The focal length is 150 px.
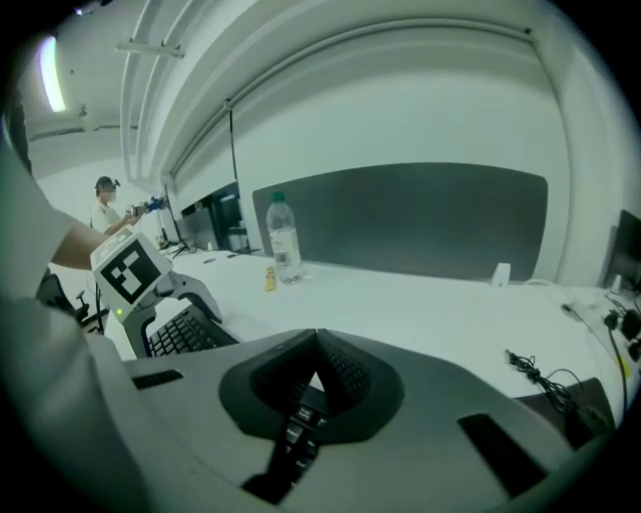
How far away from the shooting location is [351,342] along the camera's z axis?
0.076m

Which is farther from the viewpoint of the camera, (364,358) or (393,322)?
(393,322)

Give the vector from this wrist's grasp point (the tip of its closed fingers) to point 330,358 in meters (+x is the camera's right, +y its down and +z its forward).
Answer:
(0.012, 0.010, -0.025)

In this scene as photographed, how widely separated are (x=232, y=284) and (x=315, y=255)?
254mm

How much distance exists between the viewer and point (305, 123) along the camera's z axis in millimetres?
559

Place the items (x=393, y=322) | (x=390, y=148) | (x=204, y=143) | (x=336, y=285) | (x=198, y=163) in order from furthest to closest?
1. (x=198, y=163)
2. (x=204, y=143)
3. (x=390, y=148)
4. (x=336, y=285)
5. (x=393, y=322)

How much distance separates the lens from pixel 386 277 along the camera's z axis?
13.53 inches

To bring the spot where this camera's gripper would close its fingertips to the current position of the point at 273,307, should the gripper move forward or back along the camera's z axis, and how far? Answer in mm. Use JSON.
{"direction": "forward", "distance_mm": 180}

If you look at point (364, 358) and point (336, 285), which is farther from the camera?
point (336, 285)

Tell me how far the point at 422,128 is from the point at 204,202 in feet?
5.576

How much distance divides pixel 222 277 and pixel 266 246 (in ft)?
0.597

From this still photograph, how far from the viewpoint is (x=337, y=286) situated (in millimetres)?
337

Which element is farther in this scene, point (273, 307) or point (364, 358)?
point (273, 307)

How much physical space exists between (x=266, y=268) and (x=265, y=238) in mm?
105

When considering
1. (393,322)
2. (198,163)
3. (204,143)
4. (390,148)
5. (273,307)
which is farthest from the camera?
(198,163)

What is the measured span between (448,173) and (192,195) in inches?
81.81

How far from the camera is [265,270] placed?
463 mm

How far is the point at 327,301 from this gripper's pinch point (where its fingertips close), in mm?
188

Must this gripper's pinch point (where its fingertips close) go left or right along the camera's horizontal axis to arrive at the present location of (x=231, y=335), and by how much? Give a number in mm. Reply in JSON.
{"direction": "left", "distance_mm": 145}

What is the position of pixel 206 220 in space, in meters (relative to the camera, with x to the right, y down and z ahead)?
(-0.624, -0.183, 0.703)

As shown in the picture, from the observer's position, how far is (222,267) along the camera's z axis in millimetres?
532

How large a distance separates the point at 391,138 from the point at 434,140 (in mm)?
153

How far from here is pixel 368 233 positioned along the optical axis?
0.342 metres

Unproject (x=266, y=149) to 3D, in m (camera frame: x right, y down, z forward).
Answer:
(-0.294, -0.566, 0.699)

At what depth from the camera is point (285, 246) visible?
333 mm

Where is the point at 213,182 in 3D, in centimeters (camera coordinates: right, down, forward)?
(-89.8, -59.9, 104.3)

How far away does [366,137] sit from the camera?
48.0cm
